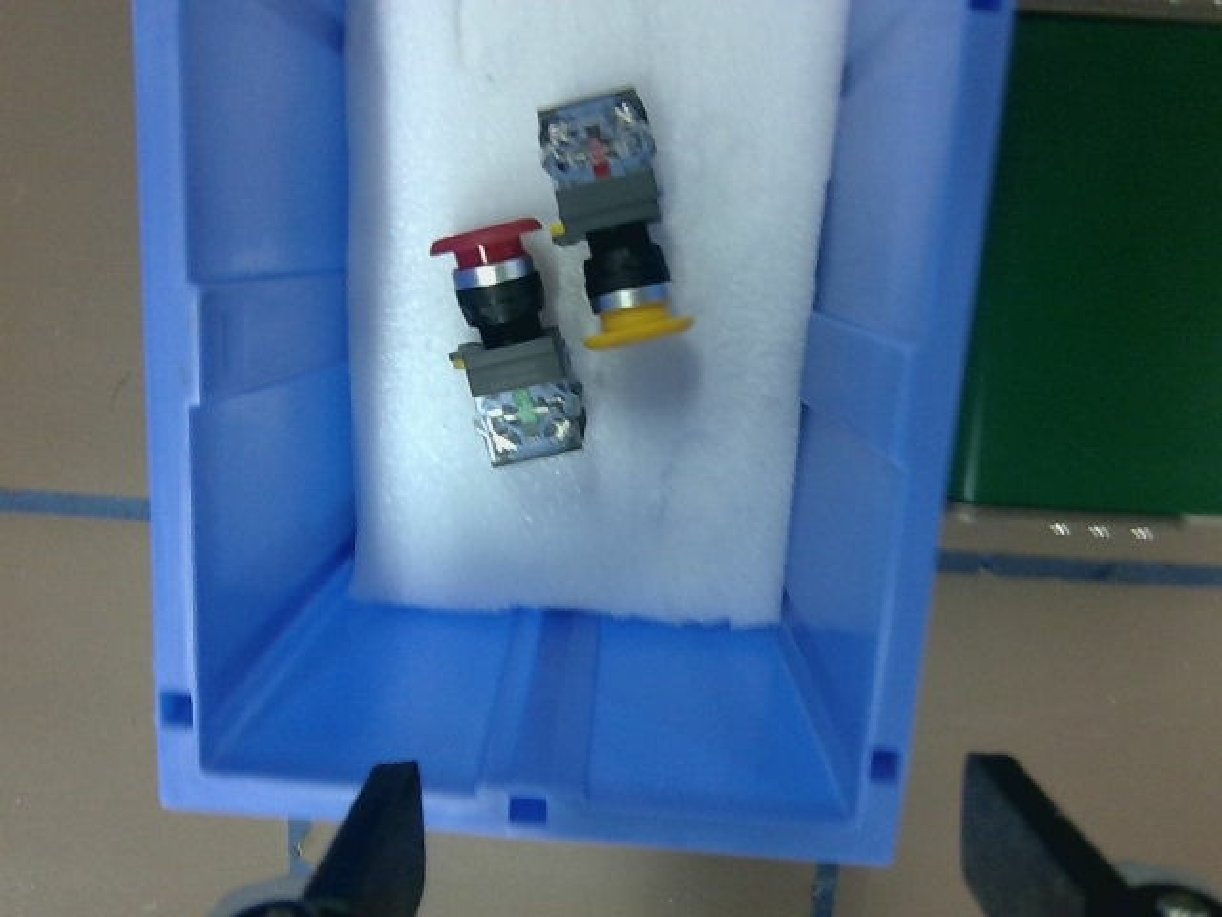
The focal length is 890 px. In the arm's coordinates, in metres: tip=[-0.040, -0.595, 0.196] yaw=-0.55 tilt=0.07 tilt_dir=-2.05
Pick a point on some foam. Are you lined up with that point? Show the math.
Foam: pixel (659, 520)
Spot straight below the gripper: (649, 531)
Gap right in the image ≈ 0.003 m
Gap up in the image ≈ 0.004 m
Image right, in the arm's axes = (cos(yaw), sin(yaw)) = (cos(-0.55), sin(-0.55)) = (0.853, -0.523)
Image up, in the arm's axes = (-sin(yaw), cos(yaw)) = (0.523, 0.853)
Move = gap right × image right + gap up × image up = 0.003 × (0.853, -0.523) + 0.004 × (0.523, 0.853) = (0.005, 0.002) m
Goal = tip + move = (-0.040, -0.595) + (0.005, 0.002) = (-0.035, -0.593) m
Length of the move = √(0.005² + 0.002²) = 0.005 m
Lined up (within 0.02 m)? 0.005 < 0.02, so yes
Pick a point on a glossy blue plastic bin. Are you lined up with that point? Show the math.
Glossy blue plastic bin: pixel (548, 725)
Spot straight below the gripper: (649, 531)
Gap right in the image ≈ -0.034 m
Gap up in the image ≈ -0.043 m
Image right, in the arm's axes = (cos(yaw), sin(yaw)) = (cos(-0.55), sin(-0.55)) = (0.853, -0.523)
Image up, in the arm's axes = (-sin(yaw), cos(yaw)) = (0.523, 0.853)
Move = gap right × image right + gap up × image up = -0.034 × (0.853, -0.523) + (-0.043) × (0.523, 0.853) = (-0.051, -0.019) m
Goal = tip + move = (-0.040, -0.595) + (-0.051, -0.019) = (-0.091, -0.614) m
Length of the move = √((-0.051)² + (-0.019)²) = 0.054 m
Lined up (within 0.02 m)? 0.054 ≥ 0.02, so no
